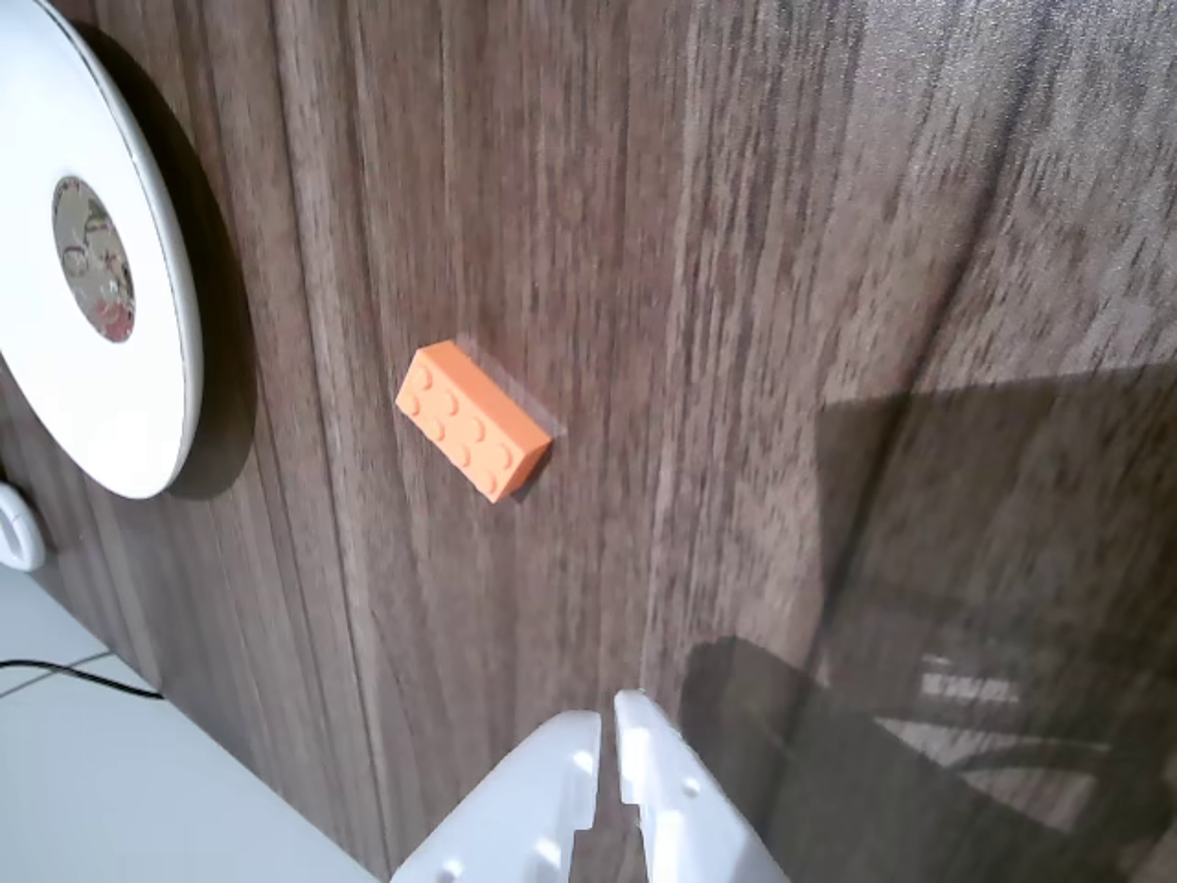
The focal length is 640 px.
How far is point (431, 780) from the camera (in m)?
0.226
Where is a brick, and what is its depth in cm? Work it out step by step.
Location: (475, 422)
Edge pixels: (439, 448), (501, 387)
Span in pixels = sqrt((501 - 439)^2 + (448 - 387)^2) = 87 px
Real span ≈ 2.0 cm
Depth = focal length * real span / span in pixels = 640 * 2.0 / 87 = 14.7 cm
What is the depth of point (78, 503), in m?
0.365
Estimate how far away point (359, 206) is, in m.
0.152
